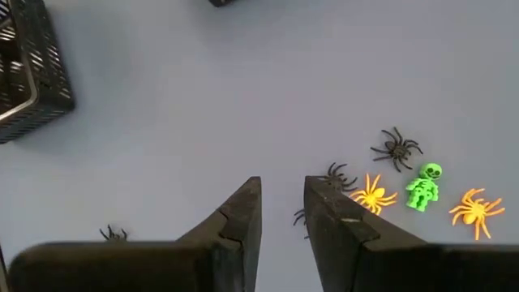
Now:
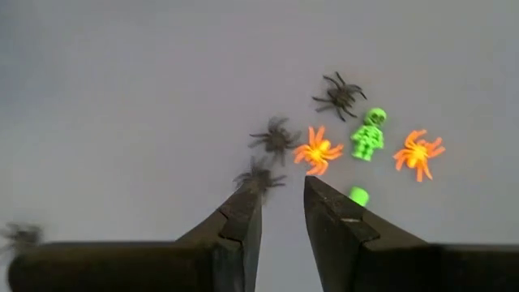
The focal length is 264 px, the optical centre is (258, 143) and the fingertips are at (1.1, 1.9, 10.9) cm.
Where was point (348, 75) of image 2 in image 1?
[405, 130]
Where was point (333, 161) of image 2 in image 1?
[386, 208]
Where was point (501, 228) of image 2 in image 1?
out of view
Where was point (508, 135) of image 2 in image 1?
out of view
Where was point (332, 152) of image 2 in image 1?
[387, 200]
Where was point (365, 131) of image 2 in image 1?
[420, 183]
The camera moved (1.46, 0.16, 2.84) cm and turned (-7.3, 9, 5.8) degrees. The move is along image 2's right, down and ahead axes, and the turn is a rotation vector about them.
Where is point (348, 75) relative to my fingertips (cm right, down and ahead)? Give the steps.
Same point in image 1: (405, 130)
Lens distortion: small
With the camera's turn undone = (405, 130) rotated by (7.3, -9, -5.8) degrees = (353, 86)
Parallax in y = 86 - 75 = 11 px
Pixels from centre = 86 - 143 = -57 px
Depth = (focal length * move down - pixels from centre * move ahead) / parallax = (264 * 0.16 - (-57) * 2.84) / 11 = (42.24 - (-161.88)) / 11 = 204.12 / 11 = 18.6 cm
Right of the camera = (x - centre x) * depth / focal length = (348 - 258) * 18.6 / 264 = 6.3 cm
Down from the camera = (y - centre y) * depth / focal length = (75 - 143) * 18.6 / 264 = -4.8 cm
Offset = (right, down, depth) - fingertips = (6.3, -4.8, 18.6) - (1.1, 1.9, 10.9) = (5.2, -6.7, 7.7) cm
Between the fingers? no
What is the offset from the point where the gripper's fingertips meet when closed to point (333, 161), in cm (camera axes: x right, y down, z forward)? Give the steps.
Same point in image 1: (386, 208)
Lens distortion: small
With the camera's turn undone = (386, 208) rotated by (7.3, -9, -5.8) degrees = (340, 160)
Parallax in x = 340 - 333 = 7 px, too small to triangulate
Depth ≈ 17.7 cm
Right of the camera = (x - centre x) * depth / focal length = (333 - 258) * 17.7 / 264 = 5.0 cm
Down from the camera = (y - centre y) * depth / focal length = (161 - 143) * 17.7 / 264 = 1.2 cm
Offset = (right, down, depth) - fingertips = (5.0, 1.2, 17.7) - (1.1, 1.9, 10.9) = (3.9, -0.7, 6.8) cm
Between the fingers? no
